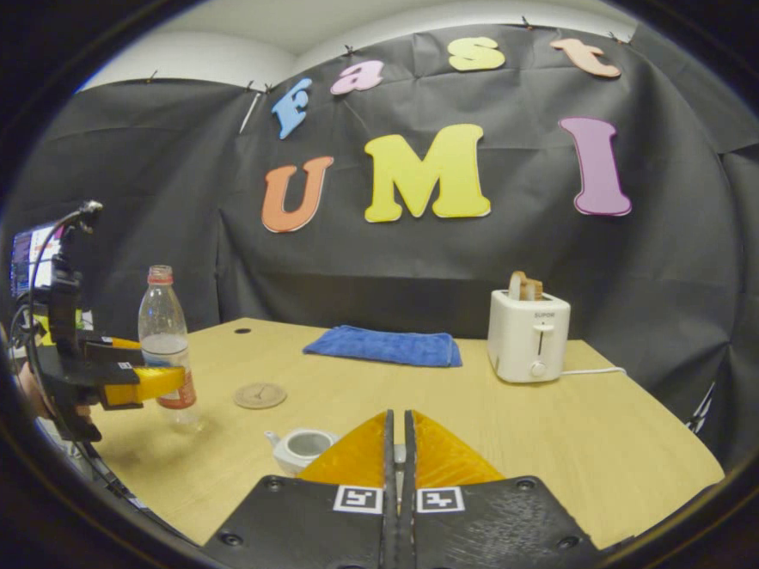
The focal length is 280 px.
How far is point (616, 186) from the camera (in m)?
0.453
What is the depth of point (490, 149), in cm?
59.6
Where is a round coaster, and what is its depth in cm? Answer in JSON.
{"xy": [260, 395], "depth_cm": 41.5}
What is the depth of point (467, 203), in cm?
66.3
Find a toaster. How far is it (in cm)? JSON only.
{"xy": [529, 336], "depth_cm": 44.3}
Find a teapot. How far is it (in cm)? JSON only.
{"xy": [302, 448], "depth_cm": 23.2}
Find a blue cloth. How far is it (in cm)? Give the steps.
Pixel: (384, 346)
Opposite edges: (316, 340), (459, 352)
Apparent span = √((459 − 316)² + (352 − 340)²) = 144 px
Actual span ≈ 35.6 cm
Distance = focal length × actual span ÷ apparent span = 280 × 35.6 ÷ 144 = 69.2 cm
